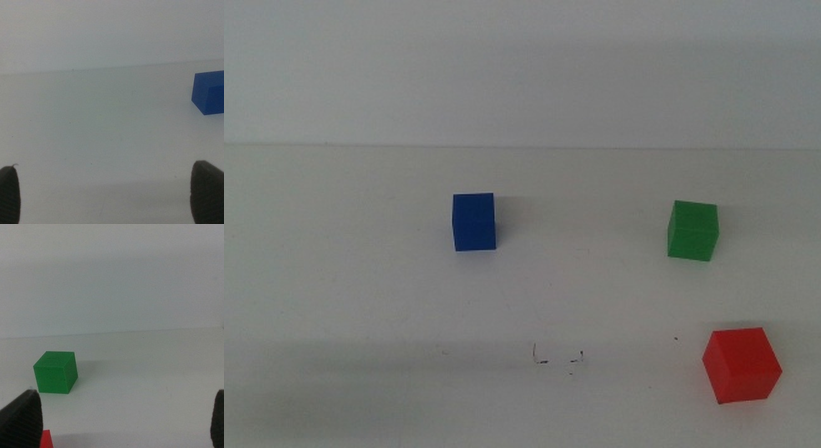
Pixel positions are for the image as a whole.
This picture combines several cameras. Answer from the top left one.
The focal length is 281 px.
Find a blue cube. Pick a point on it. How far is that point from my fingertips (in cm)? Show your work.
Where the fingertips would meet: at (105, 185), depth ≈ 11.9 cm
Blue cube: at (216, 92), depth ≈ 41.6 cm
Ahead = object depth - fingertip depth = 41.6 - 11.9 = 29.7 cm
Right of the fingertips ≈ 17.3 cm
Down from the fingertips ≈ -6.0 cm
Total distance = sqrt(ahead^2 + right^2 + down^2) = sqrt(29.7^2 + 17.3^2 + (-6.0)^2) = 34.9 cm
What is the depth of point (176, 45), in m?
0.594
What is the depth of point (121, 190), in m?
0.321
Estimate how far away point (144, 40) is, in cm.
58.3
